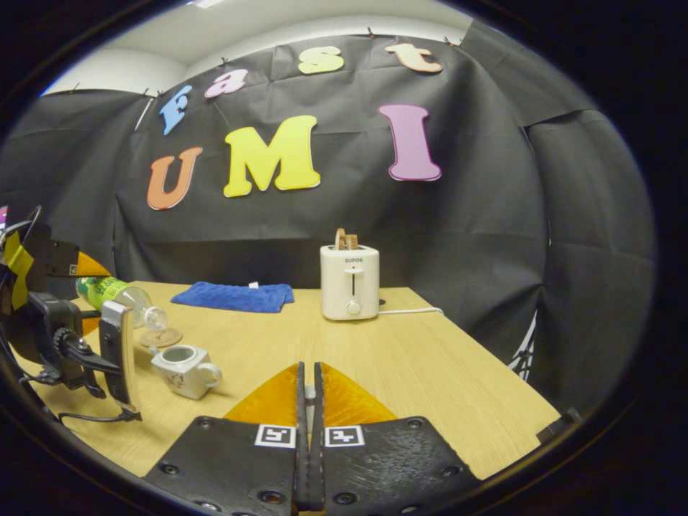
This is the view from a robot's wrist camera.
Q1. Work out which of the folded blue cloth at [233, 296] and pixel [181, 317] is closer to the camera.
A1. Pixel [181, 317] is nearer the lens.

